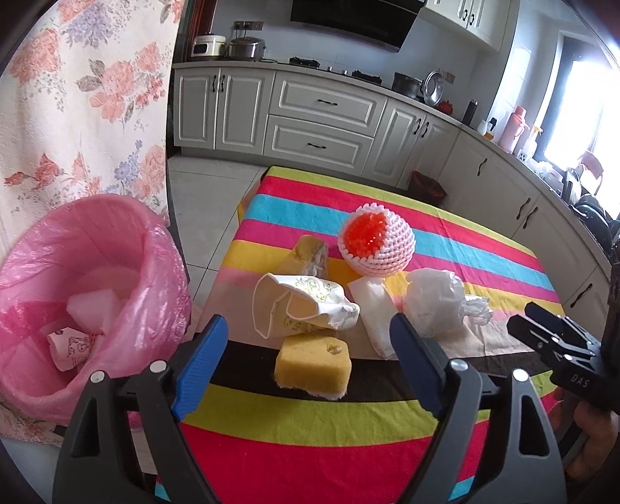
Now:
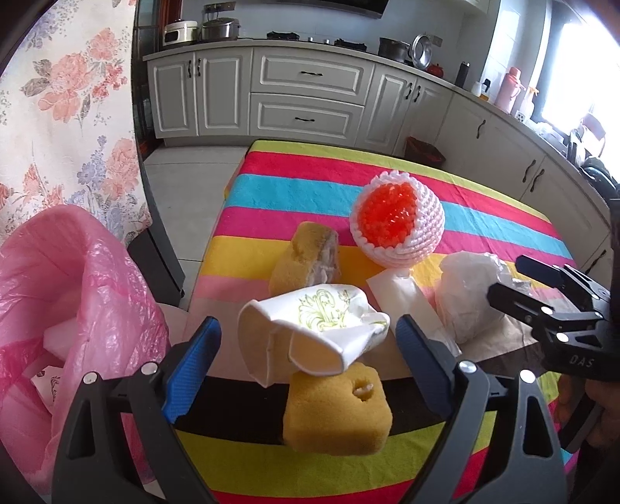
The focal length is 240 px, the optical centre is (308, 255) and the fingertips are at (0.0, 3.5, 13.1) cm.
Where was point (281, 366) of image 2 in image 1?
[278, 329]
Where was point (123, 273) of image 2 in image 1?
[172, 252]
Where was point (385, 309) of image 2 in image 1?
[357, 302]
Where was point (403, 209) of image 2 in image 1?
[377, 231]
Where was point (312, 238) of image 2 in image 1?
[309, 246]
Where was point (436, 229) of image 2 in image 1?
[404, 249]
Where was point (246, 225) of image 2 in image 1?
[260, 234]
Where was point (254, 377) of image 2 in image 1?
[259, 332]
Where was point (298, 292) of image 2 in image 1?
[296, 276]
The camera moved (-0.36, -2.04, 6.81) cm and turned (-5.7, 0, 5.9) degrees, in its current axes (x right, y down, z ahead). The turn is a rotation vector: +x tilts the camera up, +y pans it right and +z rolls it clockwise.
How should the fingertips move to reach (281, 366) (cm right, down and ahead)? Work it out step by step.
In image 1: (278, 329)
Lens distortion: too large to triangulate
Depth ~ 11.3 cm
Right of the camera ~ -1.3 cm
Down from the camera ~ 5.7 cm
From the fingertips = (right, down, depth) - fingertips = (-1.3, 5.7, 11.3) - (0.0, 3.5, 13.1) = (-1.3, 2.2, -1.8) cm
Would the fingertips close on that exact spot? maybe
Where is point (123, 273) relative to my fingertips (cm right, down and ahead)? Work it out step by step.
In image 1: (172, 252)
Lens distortion: too large to triangulate
Depth ~ 11.7 cm
Right of the camera ~ -11.6 cm
Down from the camera ~ 1.1 cm
From the fingertips = (right, down, depth) - fingertips = (-11.6, 1.1, 11.7) - (0.0, 3.5, 13.1) = (-11.6, -2.4, -1.4) cm
Would the fingertips close on that exact spot? no
